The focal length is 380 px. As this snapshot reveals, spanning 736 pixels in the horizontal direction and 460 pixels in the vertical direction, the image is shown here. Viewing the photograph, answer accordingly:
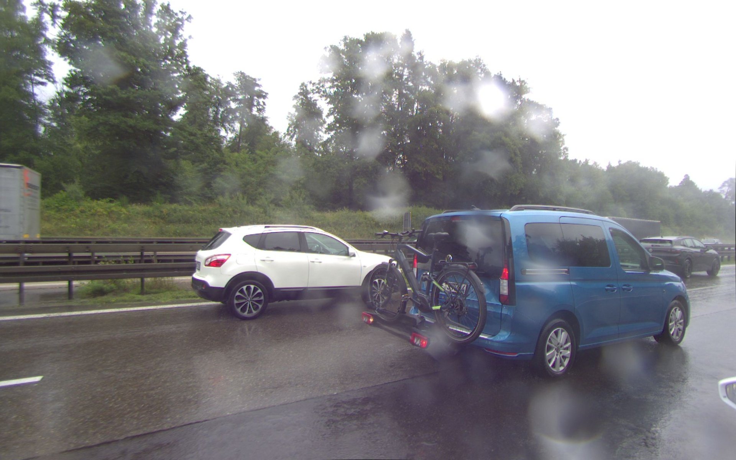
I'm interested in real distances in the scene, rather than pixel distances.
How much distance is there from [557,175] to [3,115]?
78.8 meters

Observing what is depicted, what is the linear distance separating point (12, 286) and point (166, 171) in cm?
3711

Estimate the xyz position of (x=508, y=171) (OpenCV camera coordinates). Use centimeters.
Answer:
(2184, -942, 5985)

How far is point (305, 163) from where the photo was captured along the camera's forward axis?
49.9 meters

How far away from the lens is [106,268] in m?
8.09

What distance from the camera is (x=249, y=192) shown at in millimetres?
44186

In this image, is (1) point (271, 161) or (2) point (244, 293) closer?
(2) point (244, 293)

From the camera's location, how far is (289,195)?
46313mm

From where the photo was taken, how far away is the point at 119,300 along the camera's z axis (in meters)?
7.92

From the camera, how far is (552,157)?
74.3 meters

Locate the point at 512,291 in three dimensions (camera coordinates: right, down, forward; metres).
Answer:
(1.37, 0.54, 3.64)

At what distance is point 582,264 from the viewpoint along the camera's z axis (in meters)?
4.26

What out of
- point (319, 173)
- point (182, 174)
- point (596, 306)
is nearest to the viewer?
point (596, 306)

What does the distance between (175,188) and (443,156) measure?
3712 cm

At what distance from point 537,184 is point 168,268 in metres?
73.0

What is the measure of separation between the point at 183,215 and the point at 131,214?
3882 mm

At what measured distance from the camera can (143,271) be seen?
8.37m

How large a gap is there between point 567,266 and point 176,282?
5.58m

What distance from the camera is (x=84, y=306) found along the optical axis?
833cm

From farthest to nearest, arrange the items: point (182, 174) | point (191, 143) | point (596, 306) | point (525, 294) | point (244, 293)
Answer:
point (182, 174) > point (191, 143) > point (244, 293) > point (596, 306) > point (525, 294)

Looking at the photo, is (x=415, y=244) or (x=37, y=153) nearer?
(x=415, y=244)

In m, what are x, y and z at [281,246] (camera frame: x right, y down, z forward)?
(-1.60, 0.24, 6.81)

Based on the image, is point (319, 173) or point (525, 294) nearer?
point (525, 294)
